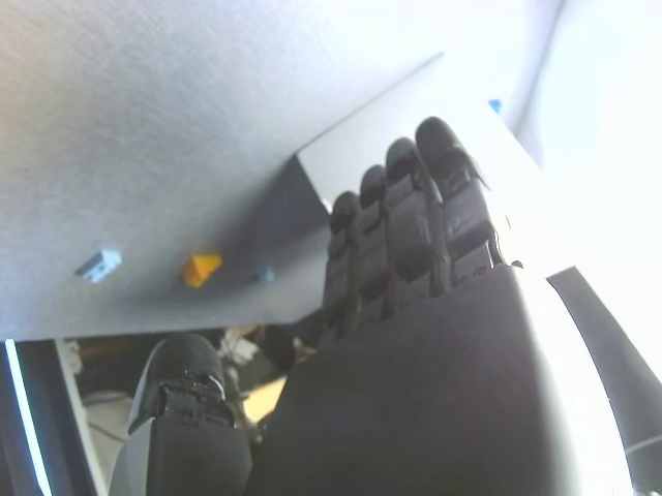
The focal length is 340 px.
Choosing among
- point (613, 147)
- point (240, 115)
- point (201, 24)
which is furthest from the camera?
point (613, 147)

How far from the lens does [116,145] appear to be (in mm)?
198

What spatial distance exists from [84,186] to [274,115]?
129 millimetres

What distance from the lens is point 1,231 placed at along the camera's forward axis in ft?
0.690

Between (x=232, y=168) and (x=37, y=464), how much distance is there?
20.94 inches

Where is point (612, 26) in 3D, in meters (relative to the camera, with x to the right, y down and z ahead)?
(0.193, -0.178, 0.247)

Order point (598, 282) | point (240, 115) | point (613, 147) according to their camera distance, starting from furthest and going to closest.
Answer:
point (598, 282)
point (613, 147)
point (240, 115)

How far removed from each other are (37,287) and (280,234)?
223 mm

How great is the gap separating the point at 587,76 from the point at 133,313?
0.539m

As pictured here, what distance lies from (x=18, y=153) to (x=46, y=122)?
0.026 meters

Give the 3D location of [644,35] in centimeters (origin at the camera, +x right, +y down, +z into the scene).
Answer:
(20.4, -16.1, 23.1)

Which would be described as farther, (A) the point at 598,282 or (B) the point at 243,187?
(A) the point at 598,282

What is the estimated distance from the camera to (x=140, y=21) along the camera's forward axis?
147 mm

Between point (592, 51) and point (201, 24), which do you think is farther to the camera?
point (592, 51)

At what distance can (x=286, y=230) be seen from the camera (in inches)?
15.89

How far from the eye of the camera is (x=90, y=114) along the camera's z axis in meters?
0.174

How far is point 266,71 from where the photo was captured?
0.662 ft

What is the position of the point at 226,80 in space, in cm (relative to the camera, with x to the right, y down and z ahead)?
(-7.3, -10.5, 19.4)

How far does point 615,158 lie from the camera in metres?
0.345

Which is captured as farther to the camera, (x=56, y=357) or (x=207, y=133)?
(x=56, y=357)

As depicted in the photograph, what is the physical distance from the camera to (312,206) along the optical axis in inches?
14.97

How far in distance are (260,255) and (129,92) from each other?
270 mm

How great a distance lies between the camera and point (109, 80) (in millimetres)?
163
